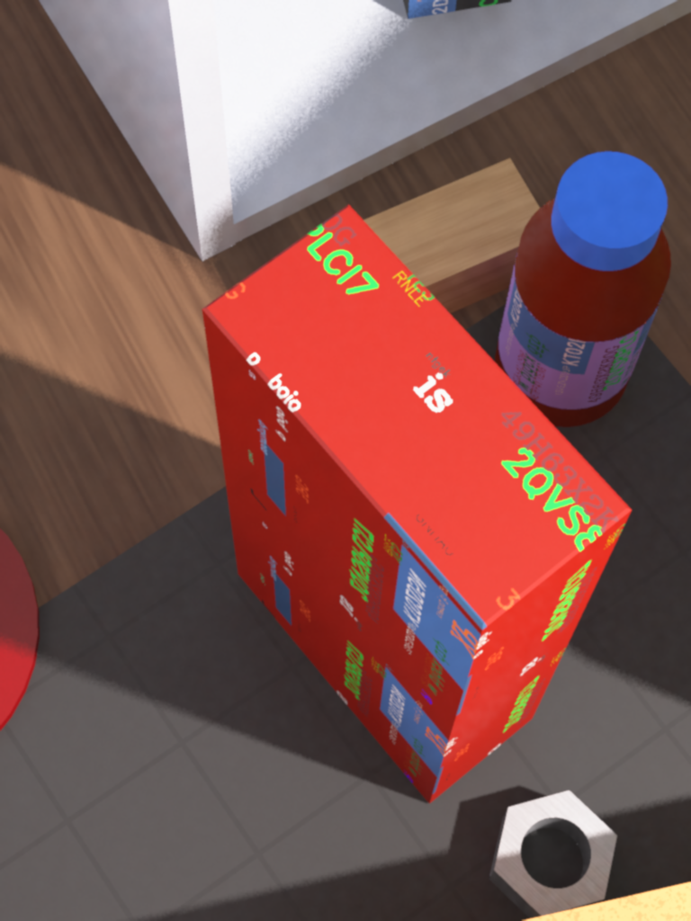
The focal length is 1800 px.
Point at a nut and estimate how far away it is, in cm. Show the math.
Position in the image: (569, 822)
Endpoints: (491, 868), (615, 839)
Size in pixels = √((615 - 491)² + (868 - 839)²) = 127 px
Real size ≈ 3.7 cm
Depth = focal length × real size / size in pixels = 1800 × 3.7 / 127 = 52.4 cm
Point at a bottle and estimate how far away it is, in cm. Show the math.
Position in the image: (586, 288)
Endpoints: (515, 260), (654, 314)
Size in pixels = √((654 - 515)² + (314 - 260)²) = 149 px
Real size ≈ 4.3 cm
Depth = focal length × real size / size in pixels = 1800 × 4.3 / 149 = 51.9 cm
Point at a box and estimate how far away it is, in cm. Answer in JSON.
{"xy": [399, 499], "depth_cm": 37.0}
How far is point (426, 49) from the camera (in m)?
0.618
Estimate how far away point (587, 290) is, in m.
0.502
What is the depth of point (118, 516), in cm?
56.8
